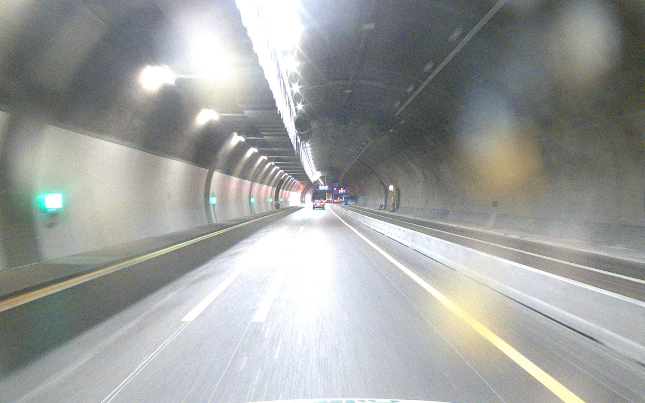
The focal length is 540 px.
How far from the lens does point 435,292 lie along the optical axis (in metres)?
9.16

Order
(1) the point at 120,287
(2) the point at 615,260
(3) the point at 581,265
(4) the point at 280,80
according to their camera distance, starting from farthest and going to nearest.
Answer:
(4) the point at 280,80, (2) the point at 615,260, (3) the point at 581,265, (1) the point at 120,287

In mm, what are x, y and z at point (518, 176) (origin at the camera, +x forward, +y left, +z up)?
(28118, -9862, 1081)

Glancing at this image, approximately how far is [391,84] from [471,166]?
26.9 feet

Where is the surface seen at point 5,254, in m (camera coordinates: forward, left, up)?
(10.78, 6.40, -1.07)

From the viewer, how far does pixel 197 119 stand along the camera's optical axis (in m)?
22.8

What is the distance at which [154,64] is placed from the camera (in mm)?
15254

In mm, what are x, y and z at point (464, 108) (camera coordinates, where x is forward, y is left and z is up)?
(28791, -7269, 4537)

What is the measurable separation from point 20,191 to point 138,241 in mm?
7248

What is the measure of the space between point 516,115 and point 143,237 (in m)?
16.5

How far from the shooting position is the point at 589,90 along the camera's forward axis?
59.7 ft

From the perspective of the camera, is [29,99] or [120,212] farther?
[120,212]

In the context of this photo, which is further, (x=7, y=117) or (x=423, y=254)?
(x=423, y=254)

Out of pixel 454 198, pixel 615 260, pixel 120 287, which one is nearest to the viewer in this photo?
pixel 120 287

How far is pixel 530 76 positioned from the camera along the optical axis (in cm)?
2057

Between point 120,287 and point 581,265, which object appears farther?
point 581,265

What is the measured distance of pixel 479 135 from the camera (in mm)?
30325

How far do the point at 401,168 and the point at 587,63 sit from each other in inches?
1684

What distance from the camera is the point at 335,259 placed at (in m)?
14.4

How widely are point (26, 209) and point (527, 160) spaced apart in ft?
71.6

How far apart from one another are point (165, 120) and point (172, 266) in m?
8.70

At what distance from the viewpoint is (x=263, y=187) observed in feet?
202

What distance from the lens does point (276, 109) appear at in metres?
22.9
